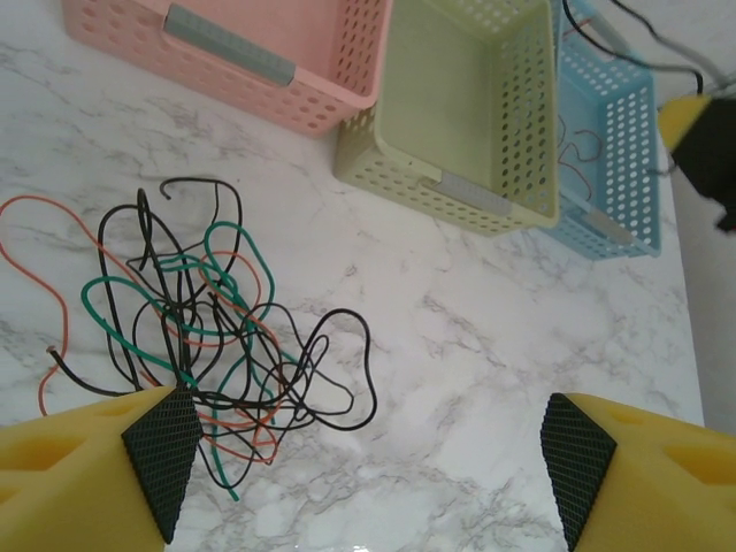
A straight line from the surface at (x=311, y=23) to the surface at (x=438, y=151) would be 17.4 cm long.
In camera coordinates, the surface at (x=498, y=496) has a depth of 42.9 cm.
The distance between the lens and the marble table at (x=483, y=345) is 45.7 cm.
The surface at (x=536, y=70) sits 49.1 cm from the camera.
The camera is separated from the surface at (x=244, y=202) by 34.8 cm.
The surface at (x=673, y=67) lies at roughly 75.2 cm from the camera.
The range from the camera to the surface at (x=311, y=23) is 41.1 cm.
